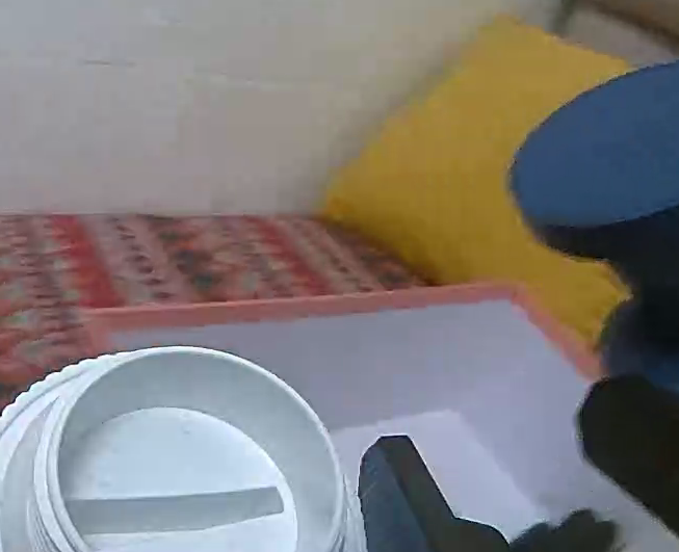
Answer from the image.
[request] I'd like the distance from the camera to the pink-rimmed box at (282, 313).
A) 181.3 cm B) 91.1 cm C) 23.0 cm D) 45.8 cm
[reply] D) 45.8 cm
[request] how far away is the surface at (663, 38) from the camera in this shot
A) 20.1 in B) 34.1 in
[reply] B) 34.1 in
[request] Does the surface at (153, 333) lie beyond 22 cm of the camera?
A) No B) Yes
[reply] B) Yes
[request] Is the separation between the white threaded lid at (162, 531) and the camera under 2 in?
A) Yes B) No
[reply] B) No
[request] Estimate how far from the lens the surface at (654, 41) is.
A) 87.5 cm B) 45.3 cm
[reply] A) 87.5 cm
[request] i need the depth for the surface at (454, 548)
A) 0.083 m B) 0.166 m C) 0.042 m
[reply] A) 0.083 m
